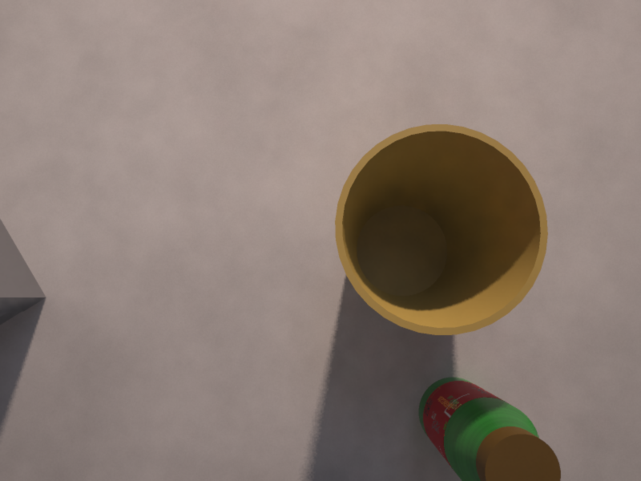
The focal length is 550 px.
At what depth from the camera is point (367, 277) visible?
335 millimetres

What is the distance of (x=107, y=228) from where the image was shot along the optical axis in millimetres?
343

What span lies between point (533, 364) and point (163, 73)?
29.5 centimetres

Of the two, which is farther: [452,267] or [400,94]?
[400,94]

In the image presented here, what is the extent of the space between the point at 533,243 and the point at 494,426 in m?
0.080

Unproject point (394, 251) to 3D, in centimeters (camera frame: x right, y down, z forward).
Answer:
(4.5, 0.7, 33.7)

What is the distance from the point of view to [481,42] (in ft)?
1.165

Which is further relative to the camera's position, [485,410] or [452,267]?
[452,267]

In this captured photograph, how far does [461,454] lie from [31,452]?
25.3 centimetres

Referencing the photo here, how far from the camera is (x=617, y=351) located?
0.335m

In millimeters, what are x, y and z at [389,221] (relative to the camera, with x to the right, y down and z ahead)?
(43, -12, 339)

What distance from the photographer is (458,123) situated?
34.9 centimetres

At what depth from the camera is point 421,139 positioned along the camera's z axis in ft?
0.784

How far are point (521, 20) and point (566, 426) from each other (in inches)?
10.11

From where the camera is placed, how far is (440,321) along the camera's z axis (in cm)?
23.7

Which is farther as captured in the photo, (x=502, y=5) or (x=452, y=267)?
(x=502, y=5)

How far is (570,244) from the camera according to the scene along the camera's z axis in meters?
0.341
